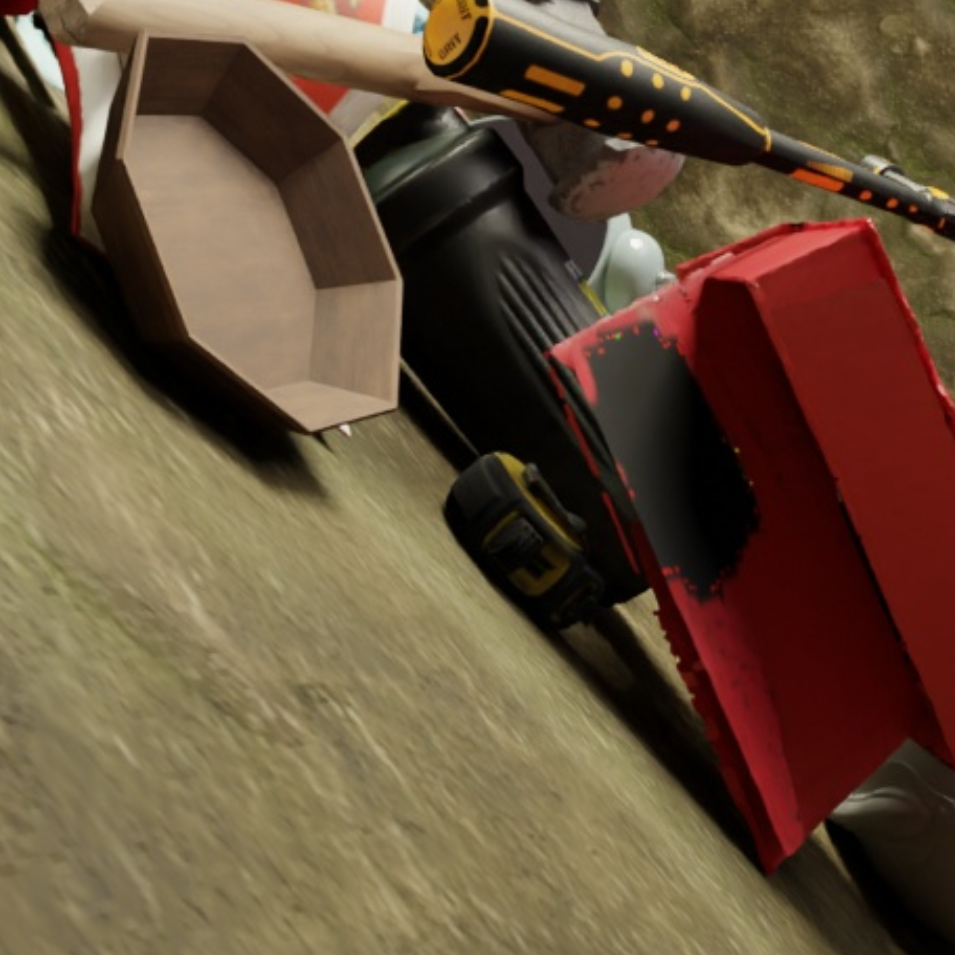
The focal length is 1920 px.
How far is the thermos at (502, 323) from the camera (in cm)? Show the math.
Edge pixels: (499, 118), (607, 600)
Physical span across the view ≈ 20.7 cm
Span in the image = √((607 - 499)² + (600 - 118)²) = 494 px
Distance = focal length × physical span / span in the image = 1920 × 20.7 / 494 = 80.5 cm
